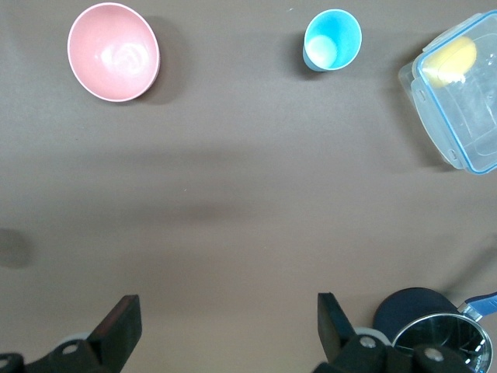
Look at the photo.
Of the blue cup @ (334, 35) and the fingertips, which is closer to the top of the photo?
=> The blue cup @ (334, 35)
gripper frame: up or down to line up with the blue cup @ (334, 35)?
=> Up
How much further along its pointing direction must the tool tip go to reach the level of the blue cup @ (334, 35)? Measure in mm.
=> About 323 mm
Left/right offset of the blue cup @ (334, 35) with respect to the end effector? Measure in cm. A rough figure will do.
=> 14 cm to the right
